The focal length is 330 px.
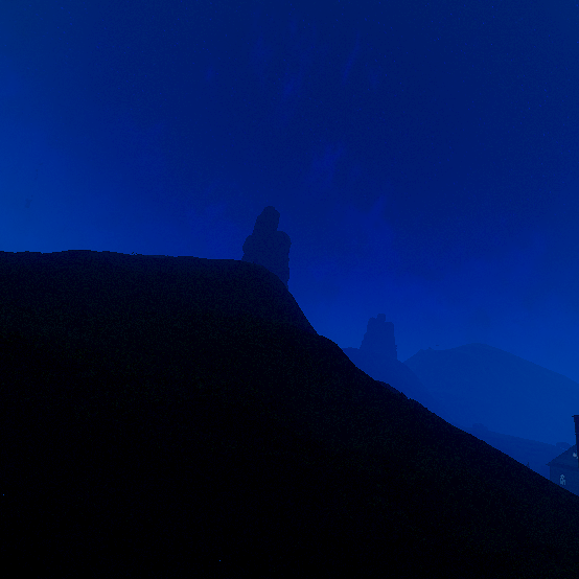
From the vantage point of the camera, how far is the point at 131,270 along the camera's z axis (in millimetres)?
36516

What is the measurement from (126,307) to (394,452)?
21602 millimetres

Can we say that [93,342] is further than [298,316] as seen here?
No

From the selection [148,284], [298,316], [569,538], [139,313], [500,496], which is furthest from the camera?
[298,316]

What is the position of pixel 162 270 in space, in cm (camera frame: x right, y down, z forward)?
(-1532, -236, 4064)

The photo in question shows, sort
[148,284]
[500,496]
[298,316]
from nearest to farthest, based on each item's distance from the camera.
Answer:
[500,496] < [148,284] < [298,316]

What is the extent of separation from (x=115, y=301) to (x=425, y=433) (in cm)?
2626

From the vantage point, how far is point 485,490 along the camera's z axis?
19.9 metres

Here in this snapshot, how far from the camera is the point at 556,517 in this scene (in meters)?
19.6

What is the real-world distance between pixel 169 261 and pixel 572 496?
43903mm

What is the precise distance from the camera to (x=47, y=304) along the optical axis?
23.6 meters

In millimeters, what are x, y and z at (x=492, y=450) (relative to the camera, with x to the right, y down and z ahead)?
(16301, 12914, 26983)

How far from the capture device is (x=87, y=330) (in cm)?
2060

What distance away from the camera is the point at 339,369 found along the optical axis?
91.7ft

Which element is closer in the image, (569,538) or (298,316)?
(569,538)

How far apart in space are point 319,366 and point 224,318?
8.56 metres

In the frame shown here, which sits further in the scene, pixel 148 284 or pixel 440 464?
pixel 148 284

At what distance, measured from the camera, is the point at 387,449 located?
64.6ft

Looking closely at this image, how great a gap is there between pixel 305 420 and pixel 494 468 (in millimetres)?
15168

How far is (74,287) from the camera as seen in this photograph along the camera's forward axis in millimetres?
27189

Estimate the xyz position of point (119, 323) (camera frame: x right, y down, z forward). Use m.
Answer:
(-11.78, 2.34, 23.53)

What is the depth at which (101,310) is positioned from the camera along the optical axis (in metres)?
25.4

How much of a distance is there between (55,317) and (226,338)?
11.1 m
